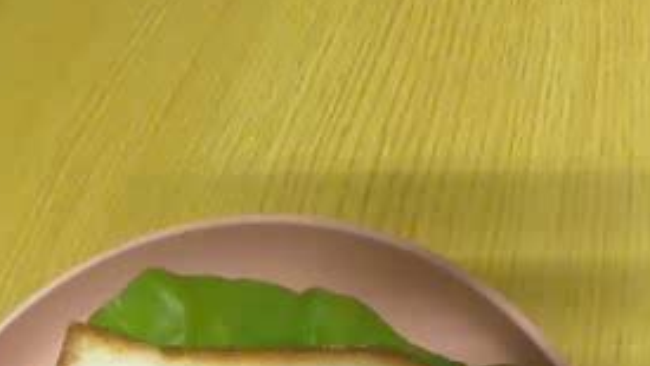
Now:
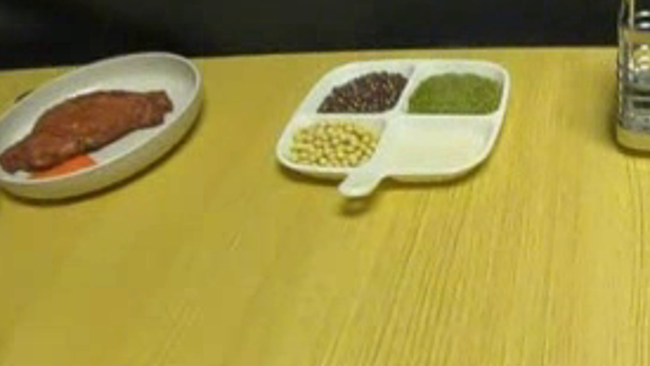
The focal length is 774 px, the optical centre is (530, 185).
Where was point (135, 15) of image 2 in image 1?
out of view
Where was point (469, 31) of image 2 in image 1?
out of view
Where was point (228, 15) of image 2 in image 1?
out of view
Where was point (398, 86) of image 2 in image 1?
out of view
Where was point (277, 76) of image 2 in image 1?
out of view
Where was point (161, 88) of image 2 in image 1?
out of view
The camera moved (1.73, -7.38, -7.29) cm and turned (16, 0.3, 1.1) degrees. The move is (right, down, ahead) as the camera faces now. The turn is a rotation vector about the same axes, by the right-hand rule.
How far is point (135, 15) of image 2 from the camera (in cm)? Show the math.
Same point in image 1: out of view, so can't triangulate
Depth by eye ≈ 69.8 cm
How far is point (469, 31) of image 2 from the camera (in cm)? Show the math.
Same point in image 1: out of view, so can't triangulate
Depth by eye ≈ 70.0 cm
